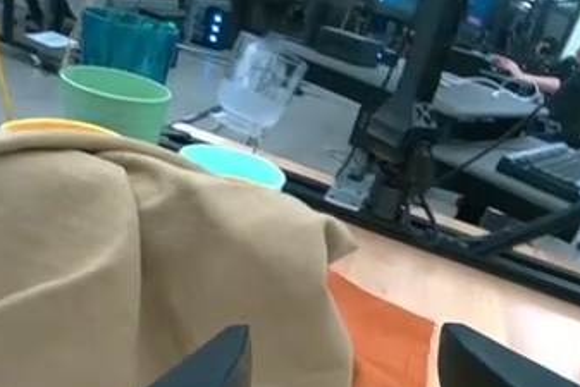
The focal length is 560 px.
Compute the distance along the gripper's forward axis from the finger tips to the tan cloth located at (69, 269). 11.5 cm
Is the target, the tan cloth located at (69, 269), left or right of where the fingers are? Left
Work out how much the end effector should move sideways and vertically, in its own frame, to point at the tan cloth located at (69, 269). Left: 10.3 cm / down: 2.7 cm
